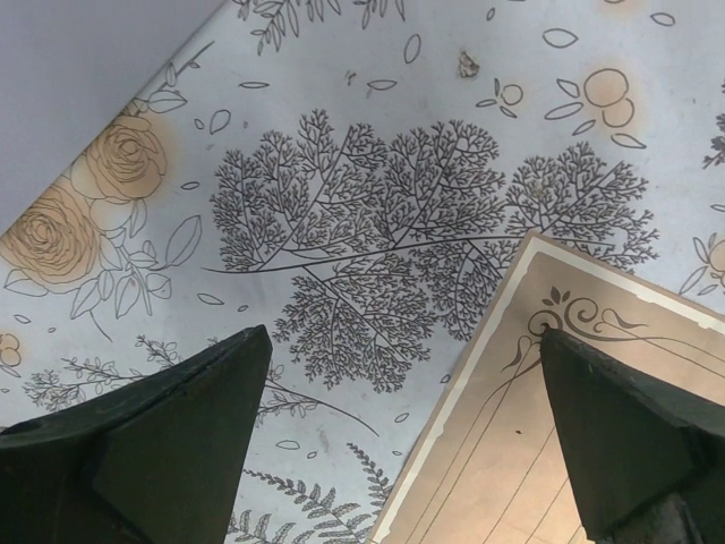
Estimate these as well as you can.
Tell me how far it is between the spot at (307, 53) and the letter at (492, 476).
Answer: Roughly 148 millimetres.
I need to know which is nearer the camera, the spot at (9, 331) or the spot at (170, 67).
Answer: The spot at (170, 67).
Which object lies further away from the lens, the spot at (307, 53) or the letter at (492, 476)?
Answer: The letter at (492, 476).
